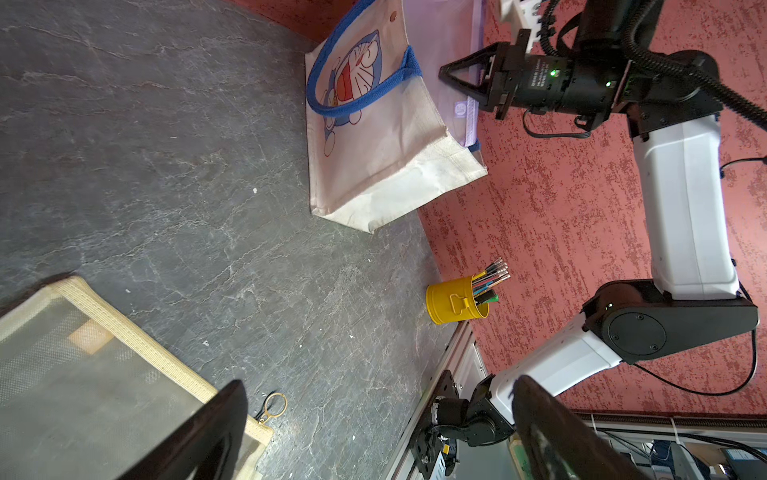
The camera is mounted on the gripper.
I'm teleoperating. How do I nudge the gripper in its own frame to get to the canvas bag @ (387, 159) (centimeters)? -> right by 0.9 centimeters, up by 1.3 centimeters, forward by 30.3 centimeters
Does the end effector have to travel left to line up with the blue handle? -> no
Distance of the blue handle from the lens (centimeters)? -> 30.9 centimeters
How far vertically does the blue handle sit from the gripper's forward line, in the gripper's own frame (centimeters)? -> up by 11.0 centimeters
